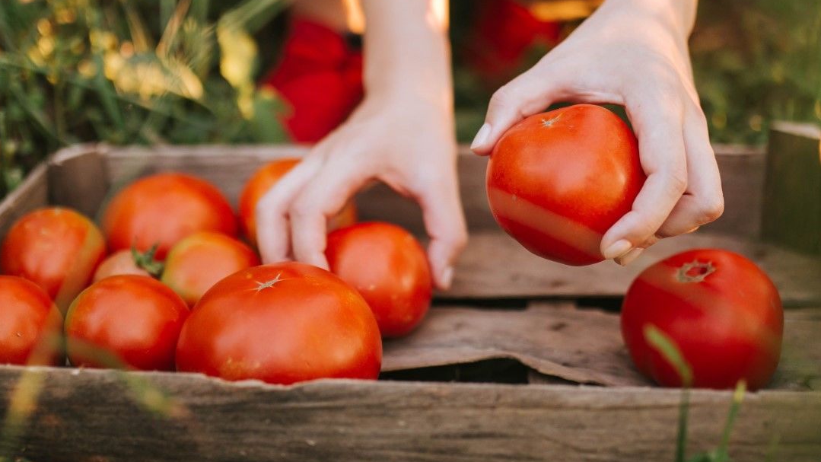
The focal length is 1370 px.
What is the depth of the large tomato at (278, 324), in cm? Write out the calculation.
Opposite edges: (177, 340), (382, 340)
Actual size ~ 9.8 cm
Size in the image = 382 - 177 = 205 px
Depth = focal length * actual size / size in the image = 1370 * 9.8 / 205 = 65.5 cm
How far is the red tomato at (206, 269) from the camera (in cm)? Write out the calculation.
Opposite edges: (168, 286), (240, 240)
Actual size ~ 4.7 cm
Size in the image = sqrt((240 - 168)**2 + (286 - 240)**2) = 85 px
Depth = focal length * actual size / size in the image = 1370 * 4.7 / 85 = 75.8 cm
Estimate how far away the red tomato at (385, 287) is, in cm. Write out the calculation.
Opposite edges: (337, 229), (416, 328)
Actual size ~ 6.9 cm
Size in the image = sqrt((416 - 337)**2 + (328 - 229)**2) = 127 px
Depth = focal length * actual size / size in the image = 1370 * 6.9 / 127 = 74.4 cm
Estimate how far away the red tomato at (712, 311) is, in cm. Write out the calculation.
Opposite edges: (620, 321), (784, 322)
Actual size ~ 8.3 cm
Size in the image = sqrt((784 - 620)**2 + (322 - 321)**2) = 164 px
Depth = focal length * actual size / size in the image = 1370 * 8.3 / 164 = 69.3 cm
